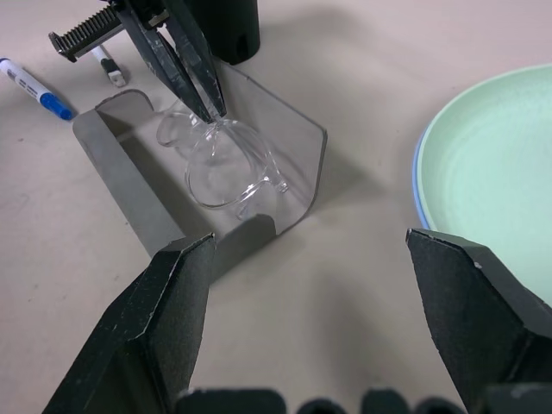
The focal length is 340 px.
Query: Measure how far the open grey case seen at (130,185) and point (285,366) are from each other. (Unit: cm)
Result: 12.3
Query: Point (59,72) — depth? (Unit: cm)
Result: 31.5
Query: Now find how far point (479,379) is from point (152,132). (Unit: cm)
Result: 23.8
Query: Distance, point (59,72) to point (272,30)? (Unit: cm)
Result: 20.5
